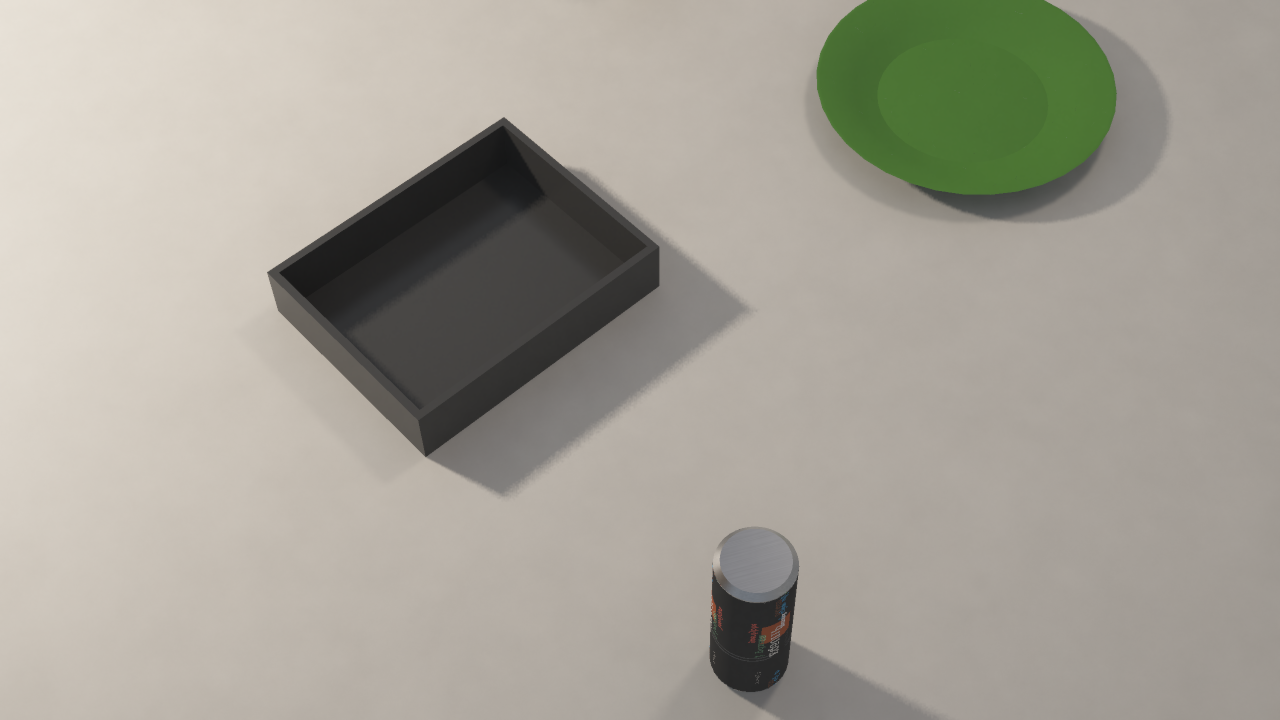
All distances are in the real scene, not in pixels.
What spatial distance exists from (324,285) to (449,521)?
0.781 feet

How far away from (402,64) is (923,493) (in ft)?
1.94

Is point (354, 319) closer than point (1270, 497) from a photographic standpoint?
No

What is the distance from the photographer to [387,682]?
1.22 meters

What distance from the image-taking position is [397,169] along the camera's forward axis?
1487 mm

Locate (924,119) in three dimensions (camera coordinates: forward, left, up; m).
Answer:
(1.505, -0.235, 0.199)

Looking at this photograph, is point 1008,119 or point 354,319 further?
point 1008,119

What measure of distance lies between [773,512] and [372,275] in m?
0.37

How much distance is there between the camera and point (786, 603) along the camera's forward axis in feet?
3.68

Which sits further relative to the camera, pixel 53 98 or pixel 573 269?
pixel 53 98

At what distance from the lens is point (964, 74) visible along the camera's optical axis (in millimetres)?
1535

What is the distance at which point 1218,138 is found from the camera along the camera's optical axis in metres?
1.49

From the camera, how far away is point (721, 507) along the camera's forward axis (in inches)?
51.01

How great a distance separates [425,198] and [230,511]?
0.980 ft

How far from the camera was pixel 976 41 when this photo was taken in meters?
1.56

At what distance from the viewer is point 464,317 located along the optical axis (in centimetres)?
139.4

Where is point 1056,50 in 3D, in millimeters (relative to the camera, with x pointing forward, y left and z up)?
(1537, -351, 261)
